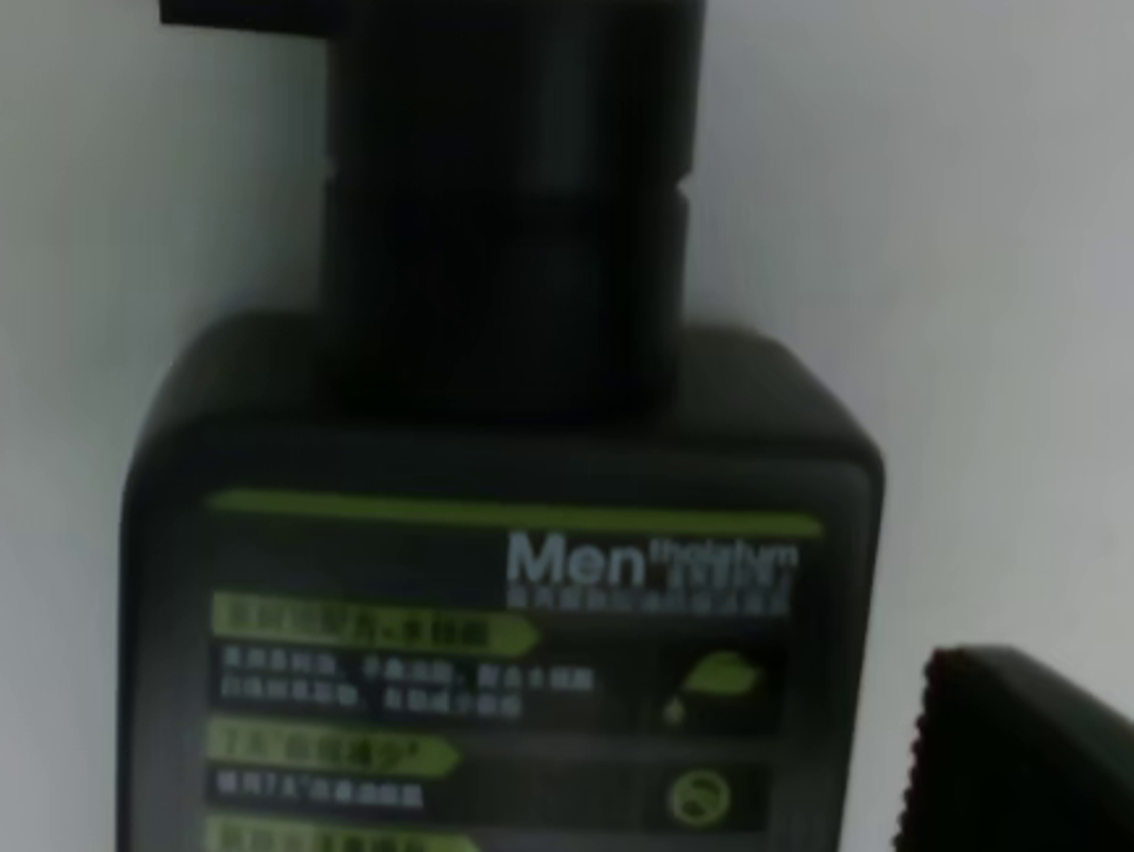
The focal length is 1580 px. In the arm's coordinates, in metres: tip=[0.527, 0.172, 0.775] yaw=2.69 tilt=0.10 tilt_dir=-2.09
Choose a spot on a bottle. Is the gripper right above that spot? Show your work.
Bottle: at (497, 680)
Spot straight below the gripper: (393, 646)
Error right in the picture: about 0.009 m
Error up in the picture: about -0.003 m
Picture right, in the arm's axes = (cos(yaw), sin(yaw)) = (cos(2.69), sin(2.69)) = (-0.900, 0.436)
Picture up, in the arm's axes = (-sin(yaw), cos(yaw)) = (-0.436, -0.900)
Move = error right * picture right + error up * picture up = 0.009 * (-0.900, 0.436) + (-0.003) * (-0.436, -0.900) = (-0.007, 0.007) m
New position = tip + move = (0.527, 0.172) + (-0.007, 0.007) = (0.520, 0.179) m
Length of the move = sqrt((-0.007)^2 + 0.007^2) = 0.010 m
Lined up (within 0.02 m)? 0.010 < 0.02, so yes
